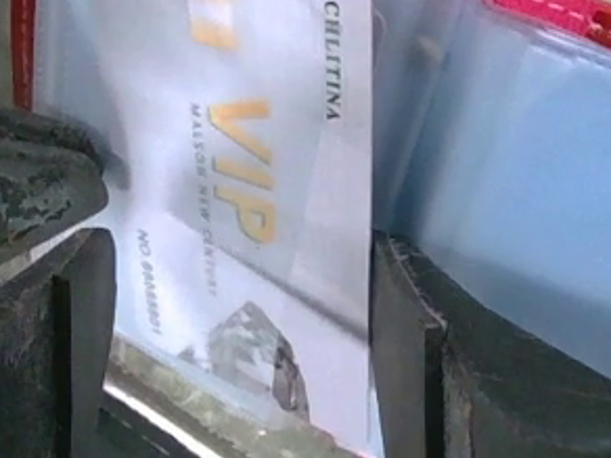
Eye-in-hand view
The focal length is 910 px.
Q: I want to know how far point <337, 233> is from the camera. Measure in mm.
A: 143 millimeters
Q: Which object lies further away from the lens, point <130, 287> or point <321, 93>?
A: Point <130, 287>
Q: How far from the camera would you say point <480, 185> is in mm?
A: 138 millimeters
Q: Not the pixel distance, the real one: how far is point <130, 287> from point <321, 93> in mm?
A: 66 millimeters
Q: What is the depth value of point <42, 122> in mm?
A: 156 millimeters
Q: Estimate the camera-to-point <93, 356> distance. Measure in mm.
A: 130 millimeters
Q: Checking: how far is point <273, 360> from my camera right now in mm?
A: 169 millimeters
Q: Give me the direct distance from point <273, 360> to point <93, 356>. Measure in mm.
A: 46 millimeters
